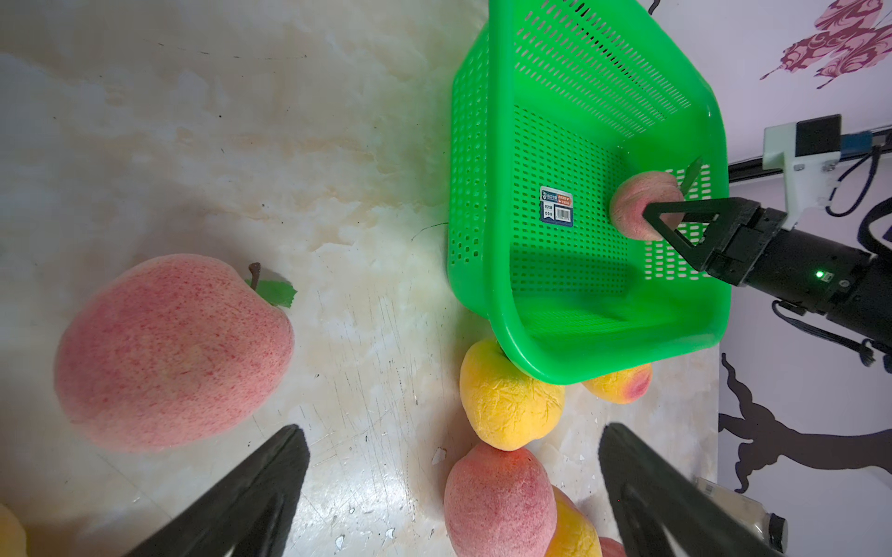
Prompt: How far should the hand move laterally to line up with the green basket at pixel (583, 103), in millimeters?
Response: 142 to the right

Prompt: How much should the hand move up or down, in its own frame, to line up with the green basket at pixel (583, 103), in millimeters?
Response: 85 up

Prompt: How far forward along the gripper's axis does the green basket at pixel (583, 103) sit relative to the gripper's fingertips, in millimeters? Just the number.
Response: 304

